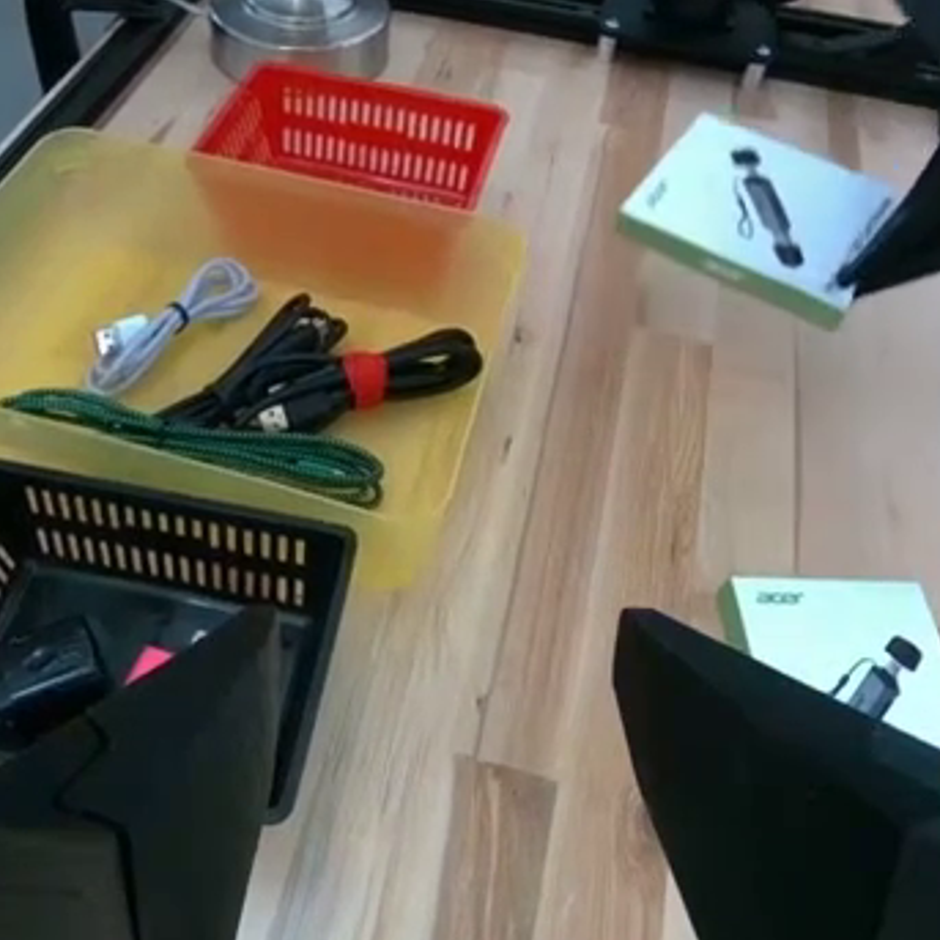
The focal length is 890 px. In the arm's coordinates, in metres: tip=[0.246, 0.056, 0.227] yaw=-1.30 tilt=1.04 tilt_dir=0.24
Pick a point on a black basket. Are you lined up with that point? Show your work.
Black basket: at (102, 538)
Going straight down, the gripper lands: below the image
Error right in the image ≈ -0.109 m
Error up in the image ≈ 0.159 m
Image right, in the arm's axes = (cos(yaw), sin(yaw)) = (cos(-1.30), sin(-1.30)) = (0.267, -0.964)
Image up, in the arm's axes = (-sin(yaw), cos(yaw)) = (0.964, 0.267)
Move = error right × image right + error up × image up = -0.109 × (0.267, -0.964) + 0.159 × (0.964, 0.267) = (0.124, 0.148) m
New position = tip + move = (0.246, 0.056) + (0.124, 0.148) = (0.370, 0.204) m
Length of the move = √(0.124² + 0.148²) = 0.193 m
Lined up (within 0.02 m)? 0.193 ≥ 0.02, so no
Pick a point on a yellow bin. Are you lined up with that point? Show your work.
Yellow bin: at (108, 215)
Going straight down, the gripper lands: below the image
Error right in the image ≈ -0.147 m
Error up in the image ≈ 0.371 m
Image right, in the arm's axes = (cos(yaw), sin(yaw)) = (cos(-1.30), sin(-1.30)) = (0.267, -0.964)
Image up, in the arm's axes = (-sin(yaw), cos(yaw)) = (0.964, 0.267)
Move = error right × image right + error up × image up = -0.147 × (0.267, -0.964) + 0.371 × (0.964, 0.267) = (0.318, 0.241) m
New position = tip + move = (0.246, 0.056) + (0.318, 0.241) = (0.564, 0.297) m
Length of the move = √(0.318² + 0.241²) = 0.399 m
Lined up (within 0.02 m)? 0.399 ≥ 0.02, so no
